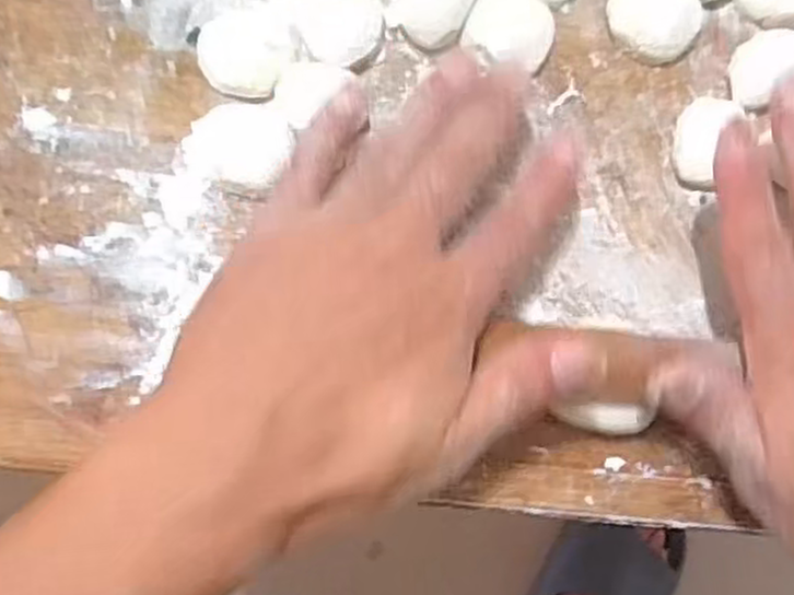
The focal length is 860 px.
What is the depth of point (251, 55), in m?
0.321
